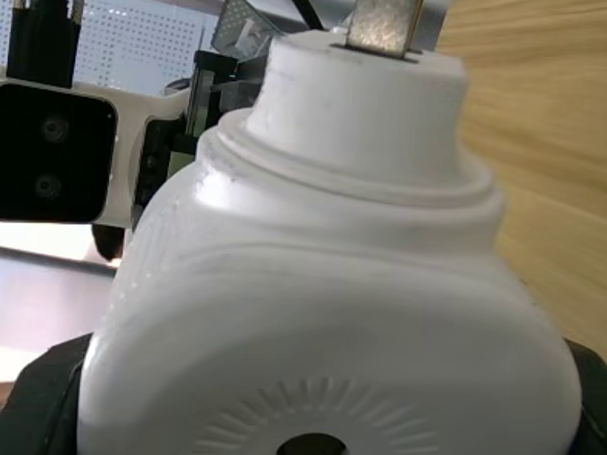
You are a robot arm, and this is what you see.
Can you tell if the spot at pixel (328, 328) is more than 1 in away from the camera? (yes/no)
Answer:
Yes
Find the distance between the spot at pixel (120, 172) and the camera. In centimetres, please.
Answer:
The camera is 20.5 cm from the spot at pixel (120, 172).
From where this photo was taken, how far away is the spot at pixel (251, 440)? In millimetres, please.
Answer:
Close to 67 mm.
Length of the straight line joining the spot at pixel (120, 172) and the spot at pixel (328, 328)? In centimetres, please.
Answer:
16.1 cm
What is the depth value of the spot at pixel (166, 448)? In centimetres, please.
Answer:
Close to 6.4 cm.
